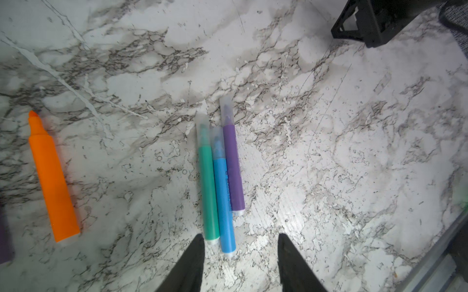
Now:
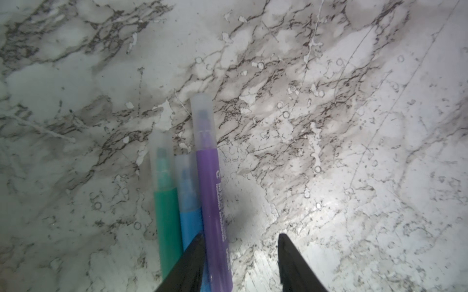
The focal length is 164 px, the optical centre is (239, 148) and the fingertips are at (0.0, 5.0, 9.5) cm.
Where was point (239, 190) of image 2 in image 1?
[246, 152]
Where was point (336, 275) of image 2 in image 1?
[304, 205]
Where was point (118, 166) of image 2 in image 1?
[174, 134]
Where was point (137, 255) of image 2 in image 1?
[184, 190]
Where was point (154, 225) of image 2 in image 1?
[195, 171]
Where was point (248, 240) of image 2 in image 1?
[252, 182]
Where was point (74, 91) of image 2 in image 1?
[149, 90]
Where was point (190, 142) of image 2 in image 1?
[218, 123]
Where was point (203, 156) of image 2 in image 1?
[227, 129]
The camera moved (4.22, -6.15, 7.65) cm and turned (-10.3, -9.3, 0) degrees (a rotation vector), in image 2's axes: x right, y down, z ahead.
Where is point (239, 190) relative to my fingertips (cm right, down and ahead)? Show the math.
Same point in image 1: (246, 152)
Lens distortion: small
Corrected for the turn = (246, 152) rotated by (10.3, 9.3, 0) degrees = (273, 122)
Disparity in y = 122 - 190 = -68 px
Pixels from centre = 122 - 148 = -26 px
Depth = (focal length · move down - pixels from centre · move ahead) / disparity = (164 · (-6.15) - (-26) · 7.65) / (-68) = (-1008.6 - (-198.9)) / (-68) = -809.7 / (-68) = 11.9 cm
Right of the camera = (x - centre x) · depth / focal length = (239 - 239) · 11.9 / 164 = 0.0 cm
Down from the camera = (y - centre y) · depth / focal length = (190 - 148) · 11.9 / 164 = 3.0 cm
From the fingertips = (right, down, depth) - fingertips = (0.0, 3.0, 11.9) - (0.0, 5.0, 9.5) = (0.0, -2.0, 2.4) cm
Between the fingers? no
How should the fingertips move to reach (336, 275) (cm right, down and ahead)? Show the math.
Same point in image 1: (304, 205)
Lens distortion: small
Corrected for the turn = (304, 205) rotated by (10.3, 9.3, 0) degrees = (333, 177)
Disparity in y = 177 - 275 = -98 px
Pixels from centre = 177 - 148 = 29 px
Depth = (focal length · move down - pixels from centre · move ahead) / disparity = (164 · (-6.15) - 29 · 7.65) / (-98) = (-1008.6 - 221.85) / (-98) = -1230.45 / (-98) = 12.6 cm
Right of the camera ≈ 7.5 cm
Down from the camera ≈ 9.2 cm
From the fingertips = (right, down, depth) - fingertips = (7.5, 9.2, 12.6) - (0.0, 5.0, 9.5) = (7.5, 4.2, 3.1) cm
Between the fingers? no
